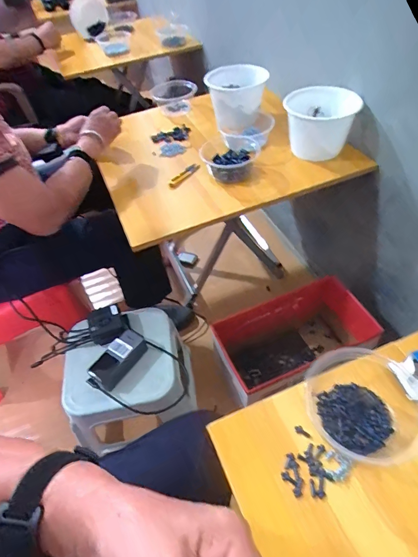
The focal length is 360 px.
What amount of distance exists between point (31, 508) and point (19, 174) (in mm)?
659

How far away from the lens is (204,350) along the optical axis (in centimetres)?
119.1

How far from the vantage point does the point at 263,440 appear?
0.453 metres

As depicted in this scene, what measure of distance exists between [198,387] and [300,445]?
0.725 m

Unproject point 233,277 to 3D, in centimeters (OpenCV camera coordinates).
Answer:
(9.1, -0.3, 130.6)

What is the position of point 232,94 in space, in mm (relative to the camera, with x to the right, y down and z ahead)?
(63, -495, 957)

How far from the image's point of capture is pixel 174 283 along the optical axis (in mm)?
1495

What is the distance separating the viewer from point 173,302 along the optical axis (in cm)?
120.9

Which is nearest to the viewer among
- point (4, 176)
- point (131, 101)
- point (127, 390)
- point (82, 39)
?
point (4, 176)

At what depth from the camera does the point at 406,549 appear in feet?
1.204

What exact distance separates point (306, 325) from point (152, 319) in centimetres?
44.7

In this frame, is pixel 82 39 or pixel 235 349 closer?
pixel 235 349

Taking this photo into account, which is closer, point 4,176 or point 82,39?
point 4,176

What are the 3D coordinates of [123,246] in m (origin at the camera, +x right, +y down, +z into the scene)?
(-0.222, -0.082, 0.924)

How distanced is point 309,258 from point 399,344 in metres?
0.748

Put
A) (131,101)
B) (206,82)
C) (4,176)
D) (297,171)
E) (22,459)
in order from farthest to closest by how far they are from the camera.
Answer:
(131,101), (206,82), (297,171), (4,176), (22,459)

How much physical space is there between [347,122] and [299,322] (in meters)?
0.535

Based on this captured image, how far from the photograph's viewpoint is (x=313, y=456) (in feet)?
1.423

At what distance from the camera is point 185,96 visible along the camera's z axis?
1.097 metres

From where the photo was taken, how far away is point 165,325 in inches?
36.39

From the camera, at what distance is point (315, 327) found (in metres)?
1.033

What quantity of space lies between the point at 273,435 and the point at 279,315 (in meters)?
0.578

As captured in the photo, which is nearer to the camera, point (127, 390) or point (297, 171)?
point (127, 390)
